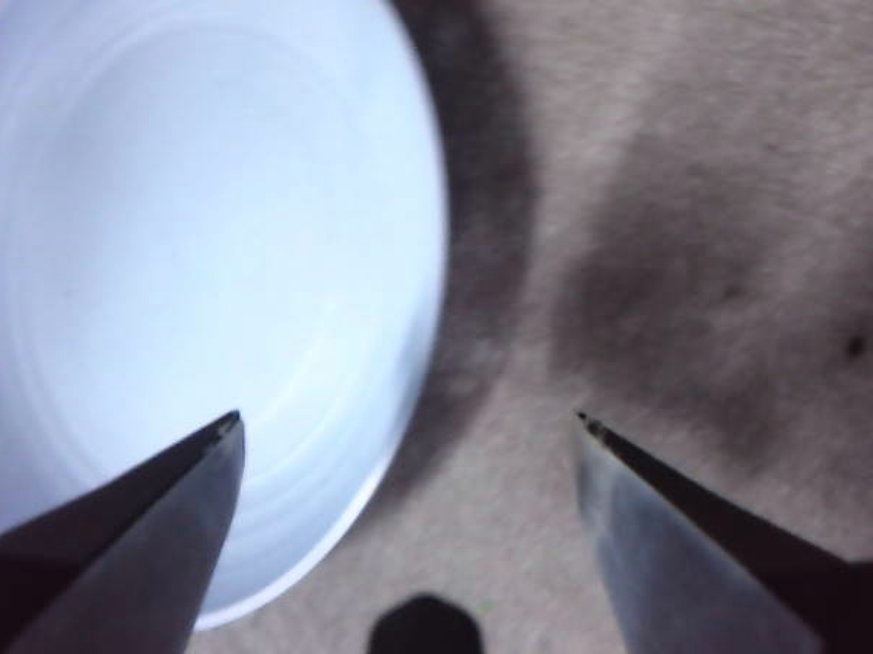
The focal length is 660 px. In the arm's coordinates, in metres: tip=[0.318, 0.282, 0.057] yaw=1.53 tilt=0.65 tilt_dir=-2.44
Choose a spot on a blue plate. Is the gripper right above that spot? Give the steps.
Blue plate: pixel (159, 245)
Spot straight below the gripper: (496, 438)
Error right in the picture: about -0.108 m
Error up in the picture: about 0.054 m
Picture right, in the arm's axes = (cos(yaw), sin(yaw)) = (cos(1.53), sin(1.53)) = (0.041, 0.999)
Picture up, in the arm's axes = (-sin(yaw), cos(yaw)) = (-0.999, 0.041)
Move = error right * picture right + error up * picture up = -0.108 * (0.041, 0.999) + 0.054 * (-0.999, 0.041) = (-0.058, -0.106) m
Target = tip + move = (0.318, 0.282) + (-0.058, -0.106) = (0.260, 0.176) m
Distance to move = sqrt((-0.058)^2 + (-0.106)^2) = 0.121 m
Lined up (within 0.02 m)? 0.121 >= 0.02, so no
